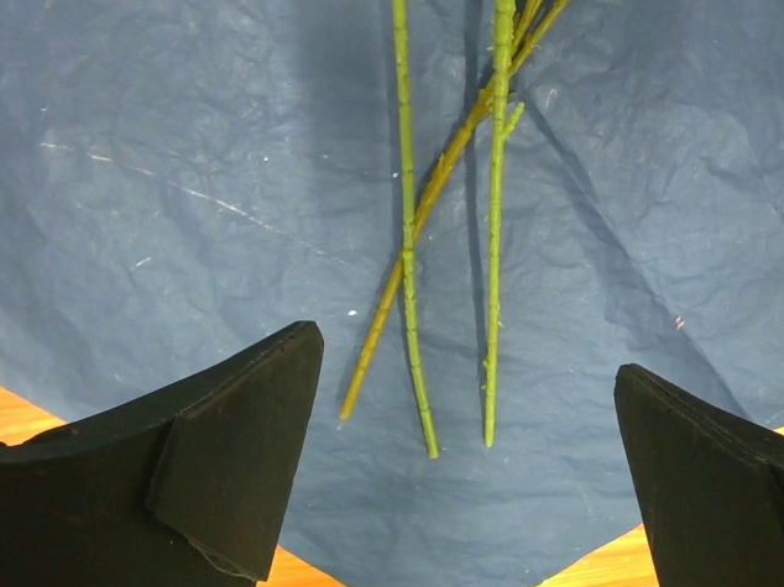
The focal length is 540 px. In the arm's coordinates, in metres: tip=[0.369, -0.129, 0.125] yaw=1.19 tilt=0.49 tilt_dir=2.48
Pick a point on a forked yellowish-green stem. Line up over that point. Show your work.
Forked yellowish-green stem: pixel (411, 215)
Spot straight below the gripper: (429, 249)
Gap right in the image ≈ -0.009 m
Gap up in the image ≈ 0.019 m
Image right, in the arm's axes = (cos(yaw), sin(yaw)) = (cos(1.19), sin(1.19)) = (0.372, 0.928)
Image up, in the arm's axes = (-sin(yaw), cos(yaw)) = (-0.928, 0.372)
Move = gap right * image right + gap up * image up = -0.009 * (0.372, 0.928) + 0.019 * (-0.928, 0.372) = (-0.021, -0.001) m
Goal = tip + move = (0.369, -0.129) + (-0.021, -0.001) = (0.348, -0.130) m
Length of the move = sqrt((-0.021)^2 + (-0.001)^2) = 0.021 m
Lined up to begin with (within 0.02 m)? 0.021 >= 0.02, so no
